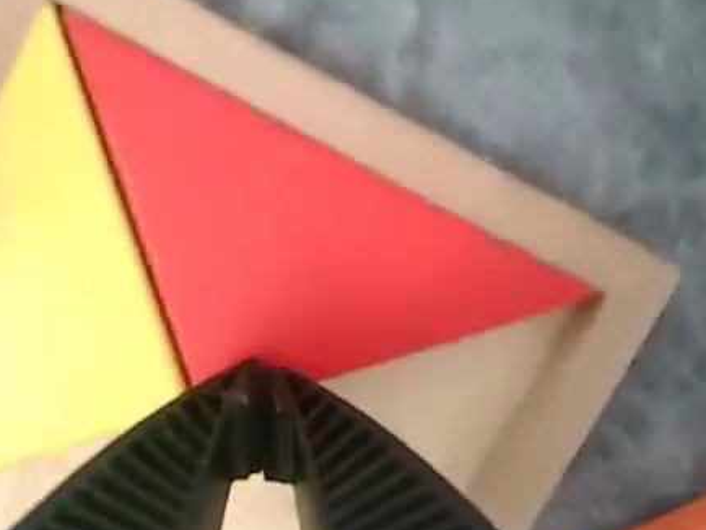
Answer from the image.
### From the viewpoint of this shot, is the square wooden tray at pixel (596, 364) under 7.6cm away?
no

### Report the depth value at the yellow triangle at pixel (12, 298). No need to be exact.
approx. 12cm

### How far apart are the red triangle at pixel (272, 234) and the surface at (565, 342) in real space, point to point? No need to be exact.
approx. 5cm

### Need depth of the red triangle at pixel (272, 234) from the camera. No need to be exact.
approx. 12cm

### Is the surface at (653, 355) more than 6.1cm from where the picture was taken?
yes

### How far do you reckon the square wooden tray at pixel (596, 364) is from the yellow triangle at pixel (12, 298)? No need to be exact.
approx. 10cm

### dist the surface at (427, 311) to the surface at (295, 104)? No need to be exact.
approx. 4cm

